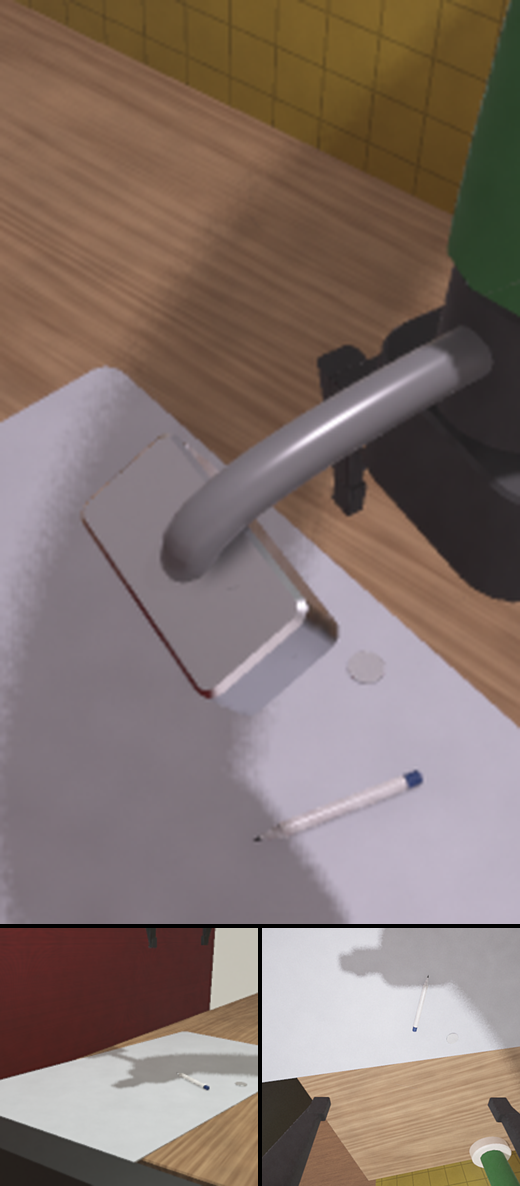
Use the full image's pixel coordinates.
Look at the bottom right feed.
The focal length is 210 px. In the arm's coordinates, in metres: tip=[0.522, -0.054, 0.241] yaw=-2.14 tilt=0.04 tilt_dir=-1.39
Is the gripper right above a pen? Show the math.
Pen: at (421, 1005)
Where the gripper would land: (395, 1002)
Gap right in the picture ≈ 0.039 m
Gap up in the picture ≈ -0.004 m
Picture right, in the arm's axes = (cos(yaw), sin(yaw)) = (cos(-2.14), sin(-2.14)) = (-0.539, -0.842)
Picture up, in the arm's axes = (-sin(yaw), cos(yaw)) = (0.842, -0.539)
Move = gap right × picture right + gap up × picture up = 0.039 × (-0.539, -0.842) + (-0.004) × (0.842, -0.539) = (-0.024, -0.031) m
Target = tip + move = (0.522, -0.054) + (-0.024, -0.031) = (0.498, -0.085) m
Length of the move = √((-0.024)² + (-0.031)²) = 0.039 m
Lined up (within 0.02 m)? 0.039 ≥ 0.02, so no
